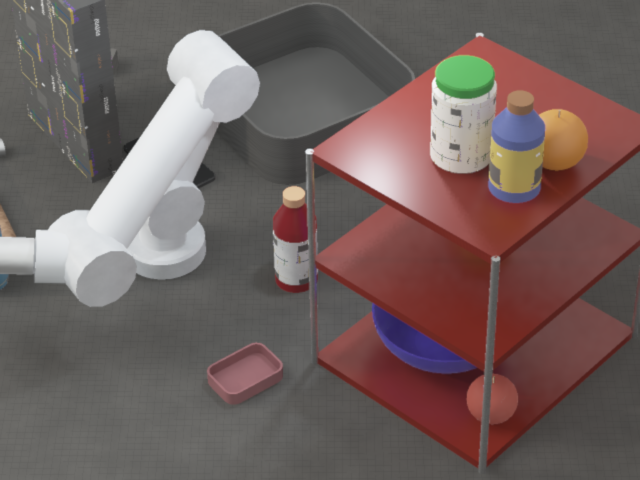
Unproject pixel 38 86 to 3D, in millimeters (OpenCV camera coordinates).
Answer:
(-429, -234, 2787)

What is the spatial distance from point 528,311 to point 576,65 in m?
0.804

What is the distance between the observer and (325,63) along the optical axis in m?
2.968

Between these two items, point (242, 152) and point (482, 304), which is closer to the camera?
point (482, 304)

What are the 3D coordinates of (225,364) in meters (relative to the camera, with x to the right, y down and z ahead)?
(-0.127, 0.167, 2.452)

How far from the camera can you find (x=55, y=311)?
2548 millimetres

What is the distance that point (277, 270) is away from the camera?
100.75 inches

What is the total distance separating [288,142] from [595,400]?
612 mm

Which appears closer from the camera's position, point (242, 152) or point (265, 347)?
point (265, 347)

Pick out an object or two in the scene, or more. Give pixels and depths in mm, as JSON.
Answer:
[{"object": "jar", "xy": [462, 114], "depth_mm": 2121}, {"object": "bottle", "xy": [517, 150], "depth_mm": 2094}]

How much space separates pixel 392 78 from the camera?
2865mm

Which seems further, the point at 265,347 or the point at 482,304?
the point at 265,347

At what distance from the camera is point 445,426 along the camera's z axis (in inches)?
92.80

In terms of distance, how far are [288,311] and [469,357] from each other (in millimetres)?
402

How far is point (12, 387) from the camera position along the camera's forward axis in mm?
2439

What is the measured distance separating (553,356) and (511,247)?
39.7cm

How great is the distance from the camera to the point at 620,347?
8.120ft

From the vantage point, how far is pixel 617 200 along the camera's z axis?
2.706 meters
